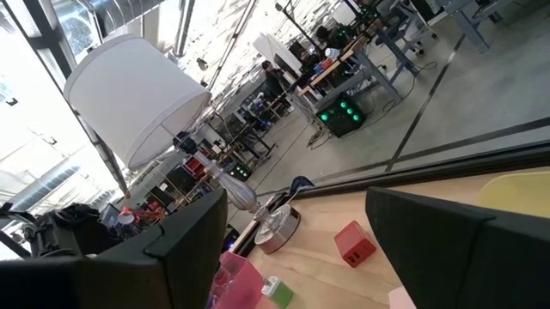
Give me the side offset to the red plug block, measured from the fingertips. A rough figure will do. 4 inches right.
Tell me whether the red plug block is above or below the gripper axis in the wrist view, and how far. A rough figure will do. 8 inches down.
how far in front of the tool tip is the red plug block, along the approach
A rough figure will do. 9 inches.
